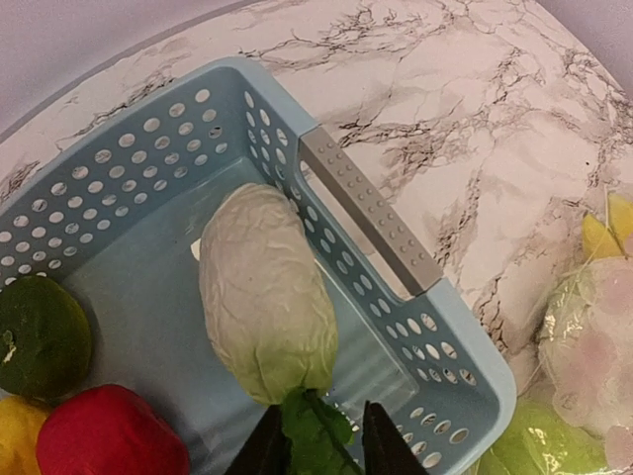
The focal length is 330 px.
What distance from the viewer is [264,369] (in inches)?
3.85

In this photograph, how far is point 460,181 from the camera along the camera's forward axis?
0.754 ft

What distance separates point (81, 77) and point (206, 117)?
0.22 meters

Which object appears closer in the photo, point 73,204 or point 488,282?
point 73,204

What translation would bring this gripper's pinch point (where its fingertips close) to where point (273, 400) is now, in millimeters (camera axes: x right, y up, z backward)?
(-16, 4, -3)

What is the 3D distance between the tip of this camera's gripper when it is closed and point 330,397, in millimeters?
91

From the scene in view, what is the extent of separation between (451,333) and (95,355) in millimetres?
204

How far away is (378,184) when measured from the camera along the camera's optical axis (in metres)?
0.22

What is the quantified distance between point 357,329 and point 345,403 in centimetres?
4.4

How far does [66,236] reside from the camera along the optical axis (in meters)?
0.16

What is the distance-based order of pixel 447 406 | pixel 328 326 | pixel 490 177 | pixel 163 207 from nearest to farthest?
pixel 328 326, pixel 447 406, pixel 163 207, pixel 490 177

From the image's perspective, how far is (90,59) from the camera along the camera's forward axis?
0.833 ft

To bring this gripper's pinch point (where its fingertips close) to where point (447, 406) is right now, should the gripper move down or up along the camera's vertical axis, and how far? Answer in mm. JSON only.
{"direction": "down", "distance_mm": 25}

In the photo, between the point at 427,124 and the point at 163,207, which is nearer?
the point at 163,207

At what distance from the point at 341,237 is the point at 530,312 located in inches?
6.11

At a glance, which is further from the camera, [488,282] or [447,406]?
[488,282]

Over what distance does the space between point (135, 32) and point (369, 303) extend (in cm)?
34.6

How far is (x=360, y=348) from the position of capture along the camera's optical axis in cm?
18.7

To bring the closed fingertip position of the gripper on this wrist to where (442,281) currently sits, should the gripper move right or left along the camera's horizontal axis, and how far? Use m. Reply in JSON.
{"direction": "right", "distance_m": 0.044}

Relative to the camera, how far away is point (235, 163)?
0.706 feet

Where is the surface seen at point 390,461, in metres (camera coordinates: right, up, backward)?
(0.015, -0.048, -0.062)

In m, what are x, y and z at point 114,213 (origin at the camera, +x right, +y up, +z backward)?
(-0.127, 0.019, -0.176)

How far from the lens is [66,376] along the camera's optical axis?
13.7 centimetres

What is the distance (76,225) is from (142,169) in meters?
0.05

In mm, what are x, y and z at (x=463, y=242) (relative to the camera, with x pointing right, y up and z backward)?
(97, 1, -215)

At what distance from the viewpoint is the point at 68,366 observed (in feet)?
0.45

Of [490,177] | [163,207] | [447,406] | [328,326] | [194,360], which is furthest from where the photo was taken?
[490,177]
